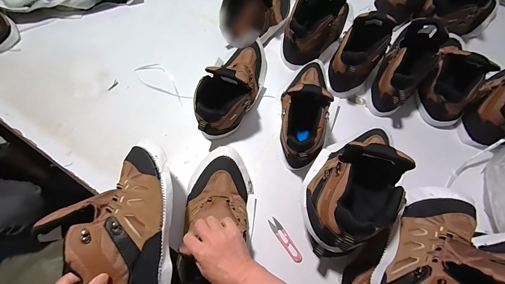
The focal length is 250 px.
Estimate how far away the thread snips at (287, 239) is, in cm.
54.5
